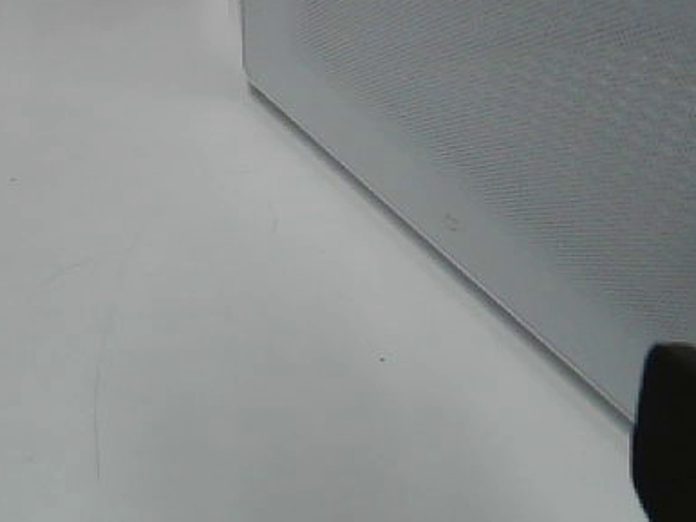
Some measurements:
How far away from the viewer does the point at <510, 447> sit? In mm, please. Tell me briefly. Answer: Around 409 mm.
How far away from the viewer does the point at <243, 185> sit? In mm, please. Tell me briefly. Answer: Around 506 mm.
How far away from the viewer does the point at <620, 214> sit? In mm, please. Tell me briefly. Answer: Around 353 mm.
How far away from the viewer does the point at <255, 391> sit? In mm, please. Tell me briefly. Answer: Around 420 mm.
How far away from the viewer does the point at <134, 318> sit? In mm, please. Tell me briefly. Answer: Around 443 mm.
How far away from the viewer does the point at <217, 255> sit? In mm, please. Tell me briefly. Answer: Around 471 mm.
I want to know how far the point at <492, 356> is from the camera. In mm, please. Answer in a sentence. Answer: It's 439 mm away.
